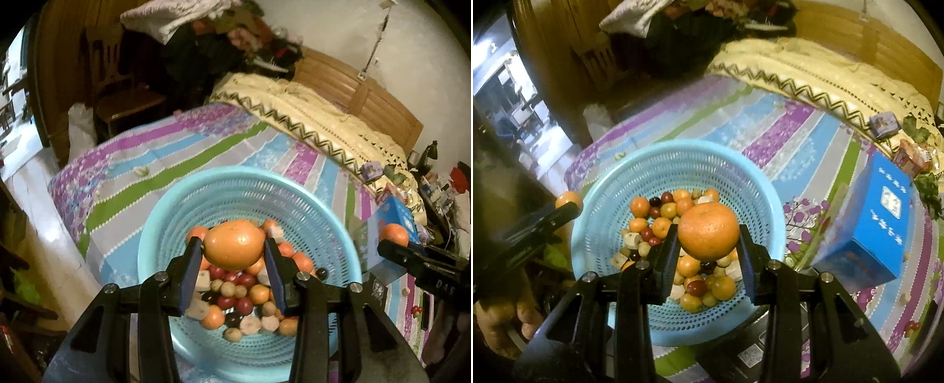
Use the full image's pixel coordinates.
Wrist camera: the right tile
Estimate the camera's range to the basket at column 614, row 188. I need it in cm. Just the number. 33
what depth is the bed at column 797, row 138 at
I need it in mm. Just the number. 457
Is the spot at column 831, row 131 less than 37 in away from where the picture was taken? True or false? True.
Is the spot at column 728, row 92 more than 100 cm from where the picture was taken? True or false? False.
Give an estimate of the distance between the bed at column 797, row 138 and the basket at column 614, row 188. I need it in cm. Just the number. 48
